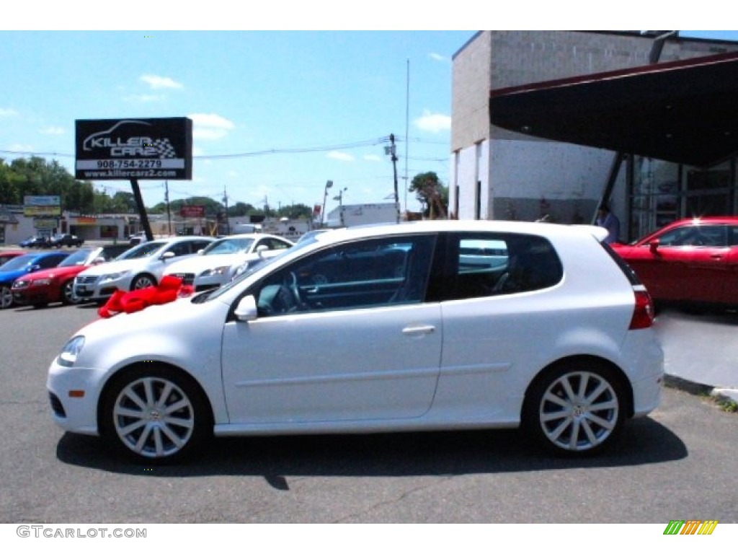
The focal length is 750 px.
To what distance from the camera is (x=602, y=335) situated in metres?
5.12

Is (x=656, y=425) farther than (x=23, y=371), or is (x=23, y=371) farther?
(x=23, y=371)

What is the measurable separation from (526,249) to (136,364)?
2812 millimetres

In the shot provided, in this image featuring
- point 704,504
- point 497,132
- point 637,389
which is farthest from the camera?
point 497,132

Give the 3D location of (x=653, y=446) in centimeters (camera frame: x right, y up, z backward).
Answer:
(208, -123, -548)

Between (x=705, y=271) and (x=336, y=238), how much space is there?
746 cm

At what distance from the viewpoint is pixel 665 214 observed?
2253 cm

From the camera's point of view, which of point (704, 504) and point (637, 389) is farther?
point (637, 389)

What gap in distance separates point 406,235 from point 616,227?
1192 cm

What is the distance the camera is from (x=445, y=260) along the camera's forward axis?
17.2 feet

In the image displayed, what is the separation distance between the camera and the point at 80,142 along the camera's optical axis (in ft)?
90.6

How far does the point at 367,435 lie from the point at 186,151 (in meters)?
23.3

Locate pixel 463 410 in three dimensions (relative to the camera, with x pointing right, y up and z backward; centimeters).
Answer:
(65, -91, -513)

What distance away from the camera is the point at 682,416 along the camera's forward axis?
6270mm

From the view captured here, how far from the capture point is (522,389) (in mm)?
5129

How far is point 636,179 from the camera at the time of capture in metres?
24.0

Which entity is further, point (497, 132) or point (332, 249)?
point (497, 132)

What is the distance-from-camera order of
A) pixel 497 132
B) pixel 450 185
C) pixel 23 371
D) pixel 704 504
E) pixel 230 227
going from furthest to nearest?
pixel 230 227
pixel 450 185
pixel 497 132
pixel 23 371
pixel 704 504

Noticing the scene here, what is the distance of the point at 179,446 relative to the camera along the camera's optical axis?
5066 mm

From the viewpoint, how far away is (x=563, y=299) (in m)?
5.18

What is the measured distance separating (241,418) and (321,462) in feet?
2.08

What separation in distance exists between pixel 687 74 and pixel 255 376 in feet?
34.4

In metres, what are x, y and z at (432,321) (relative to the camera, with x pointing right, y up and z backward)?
(0.43, -0.30, -5.04)
